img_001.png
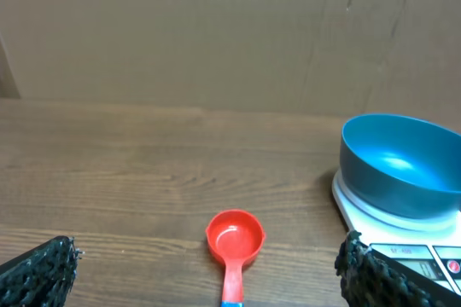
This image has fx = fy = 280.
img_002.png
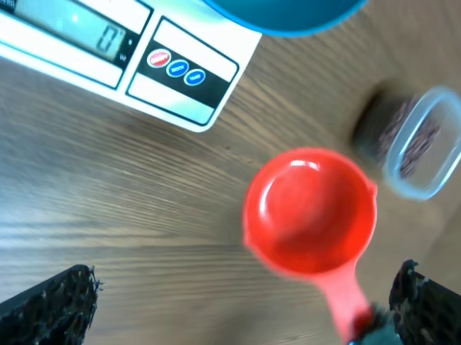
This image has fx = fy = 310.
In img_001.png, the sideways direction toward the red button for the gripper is right.
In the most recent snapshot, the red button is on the left.
